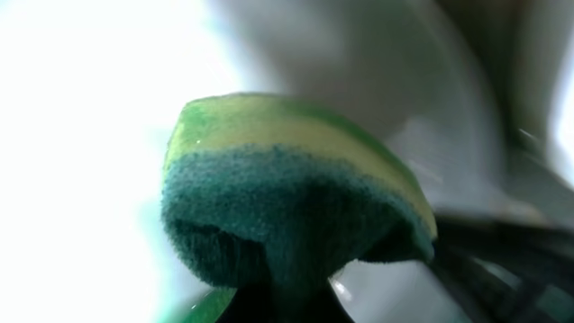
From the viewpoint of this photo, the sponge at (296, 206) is 0.066 m away.
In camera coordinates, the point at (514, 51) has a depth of 0.107 m.
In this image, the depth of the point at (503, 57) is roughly 0.107 m.
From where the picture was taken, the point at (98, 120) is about 0.069 m away.
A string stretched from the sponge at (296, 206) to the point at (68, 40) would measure 0.060 m.
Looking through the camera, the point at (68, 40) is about 0.061 m away.
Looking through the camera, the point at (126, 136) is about 0.073 m away.
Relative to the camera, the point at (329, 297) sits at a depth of 0.064 m.
